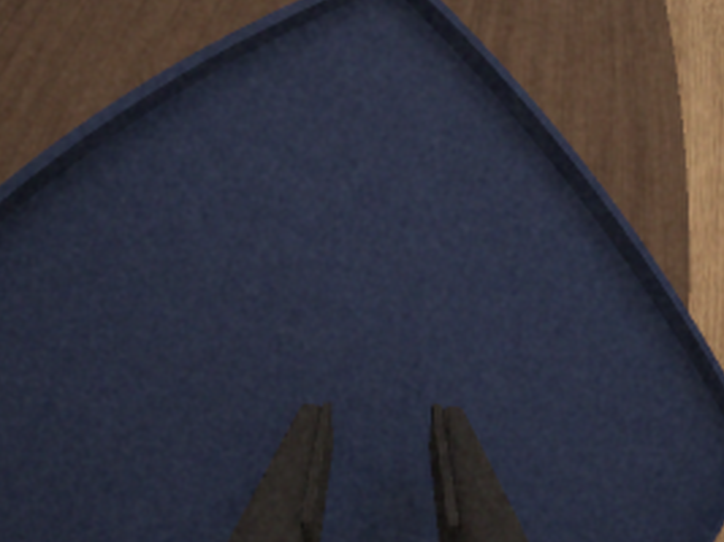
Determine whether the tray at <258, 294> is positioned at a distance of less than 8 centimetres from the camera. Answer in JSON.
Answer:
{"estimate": false}
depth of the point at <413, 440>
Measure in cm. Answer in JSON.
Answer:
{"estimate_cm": 13.2}
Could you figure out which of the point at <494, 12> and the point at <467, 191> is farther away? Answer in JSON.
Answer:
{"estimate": "point at <494, 12>"}
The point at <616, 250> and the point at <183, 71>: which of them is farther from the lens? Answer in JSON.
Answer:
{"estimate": "point at <616, 250>"}
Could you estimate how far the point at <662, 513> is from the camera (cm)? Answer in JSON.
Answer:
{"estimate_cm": 14.8}
